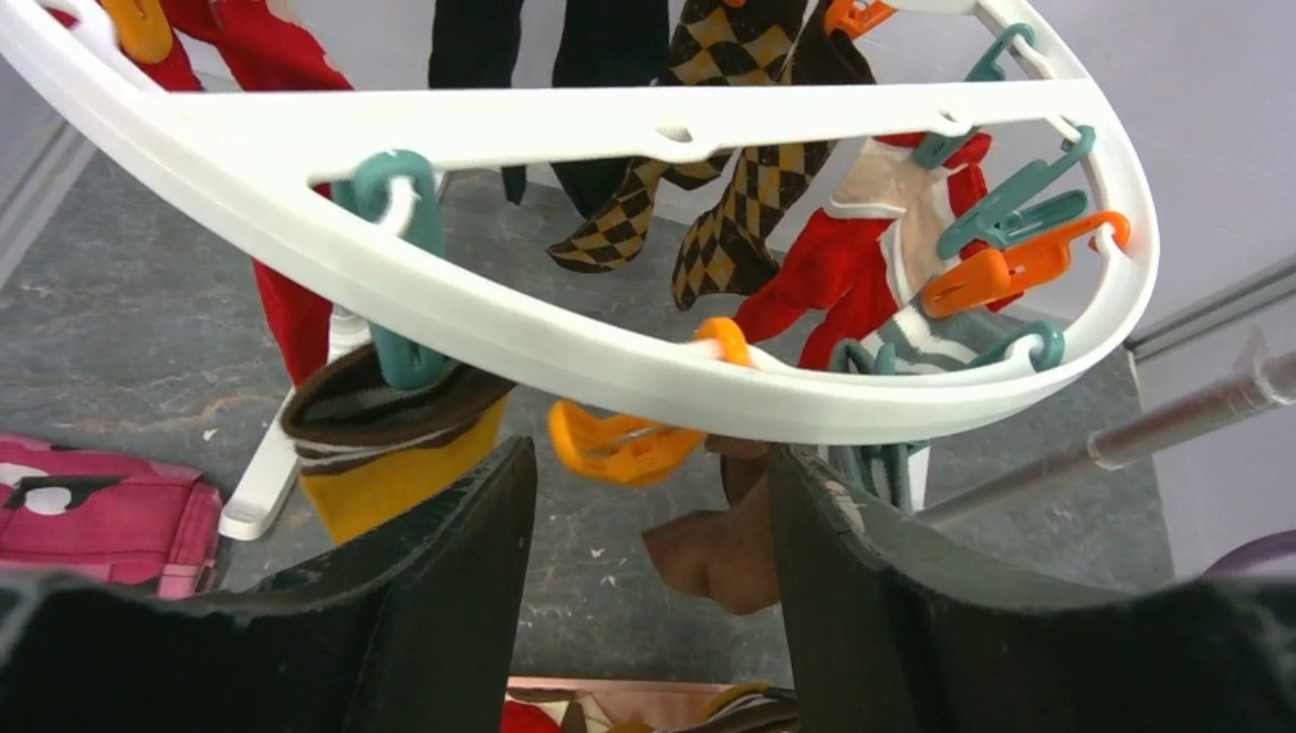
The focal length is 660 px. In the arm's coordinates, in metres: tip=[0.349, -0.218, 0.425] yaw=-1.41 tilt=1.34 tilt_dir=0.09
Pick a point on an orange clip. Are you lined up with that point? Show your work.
Orange clip: at (992, 275)
Where the gripper would land if lowered straight down: (649, 450)
Offset right in the image ≈ 0.113 m
Offset up in the image ≈ 0.068 m
Image right, in the arm's axes = (cos(yaw), sin(yaw)) = (cos(-1.41), sin(-1.41)) = (0.160, -0.987)
Image up, in the arm's axes = (-sin(yaw), cos(yaw)) = (0.987, 0.160)
Move = offset right × image right + offset up × image up = 0.113 × (0.160, -0.987) + 0.068 × (0.987, 0.160) = (0.085, -0.101) m
New position = tip + move = (0.349, -0.218) + (0.085, -0.101) = (0.434, -0.319) m
Distance to move = √(0.085² + (-0.101)²) = 0.132 m
Lined up (within 0.02 m)? 0.132 ≥ 0.02, so no
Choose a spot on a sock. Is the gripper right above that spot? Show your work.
Sock: at (726, 263)
Where the gripper would land if lowered straight down: (649, 450)
Offset right in the image ≈ 0.116 m
Offset up in the image ≈ 0.222 m
Image right, in the arm's axes = (cos(yaw), sin(yaw)) = (cos(-1.41), sin(-1.41)) = (0.160, -0.987)
Image up, in the arm's axes = (-sin(yaw), cos(yaw)) = (0.987, 0.160)
Move = offset right × image right + offset up × image up = 0.116 × (0.160, -0.987) + 0.222 × (0.987, 0.160) = (0.238, -0.079) m
New position = tip + move = (0.349, -0.218) + (0.238, -0.079) = (0.587, -0.297) m
Distance to move = √(0.238² + (-0.079)²) = 0.251 m
Lined up (within 0.02 m)? 0.251 ≥ 0.02, so no
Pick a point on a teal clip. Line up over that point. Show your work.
Teal clip: at (929, 153)
Where the gripper would land if lowered straight down: (649, 450)
Offset right in the image ≈ 0.150 m
Offset up in the image ≈ 0.173 m
Image right, in the arm's axes = (cos(yaw), sin(yaw)) = (cos(-1.41), sin(-1.41)) = (0.160, -0.987)
Image up, in the arm's axes = (-sin(yaw), cos(yaw)) = (0.987, 0.160)
Move = offset right × image right + offset up × image up = 0.150 × (0.160, -0.987) + 0.173 × (0.987, 0.160) = (0.195, -0.120) m
New position = tip + move = (0.349, -0.218) + (0.195, -0.120) = (0.544, -0.338) m
Distance to move = √(0.195² + (-0.120)²) = 0.229 m
Lined up before the move (within 0.02 m)? 0.229 ≥ 0.02, so no
